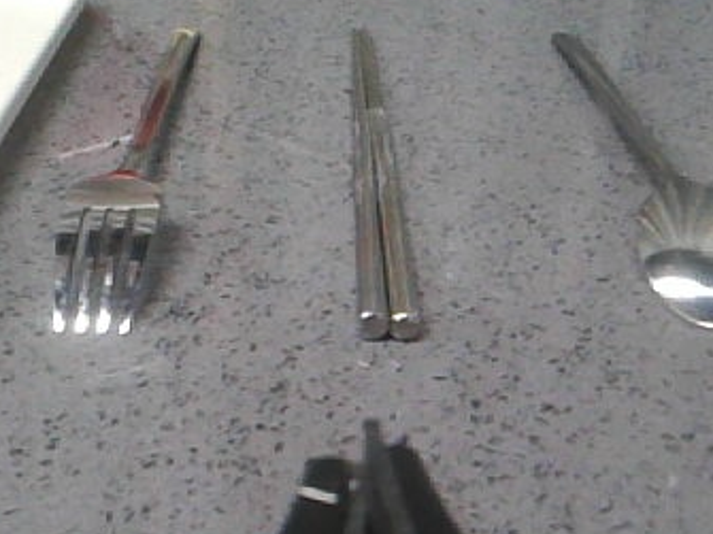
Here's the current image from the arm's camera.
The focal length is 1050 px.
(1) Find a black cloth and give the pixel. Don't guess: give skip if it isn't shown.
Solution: skip
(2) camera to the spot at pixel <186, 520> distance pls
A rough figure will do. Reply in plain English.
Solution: About 19 cm from the camera.
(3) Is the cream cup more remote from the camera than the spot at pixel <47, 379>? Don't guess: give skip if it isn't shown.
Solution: skip
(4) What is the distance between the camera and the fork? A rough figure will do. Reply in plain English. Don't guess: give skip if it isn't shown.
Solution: Around 26 cm.
